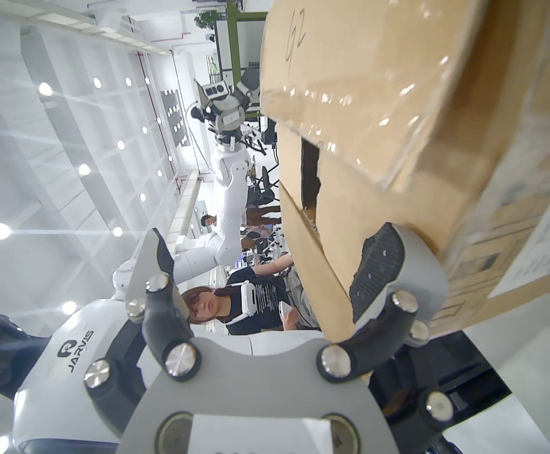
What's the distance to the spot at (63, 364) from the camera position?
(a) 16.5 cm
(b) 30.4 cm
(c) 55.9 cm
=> b
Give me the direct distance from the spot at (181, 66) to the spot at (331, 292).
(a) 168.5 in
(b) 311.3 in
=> b
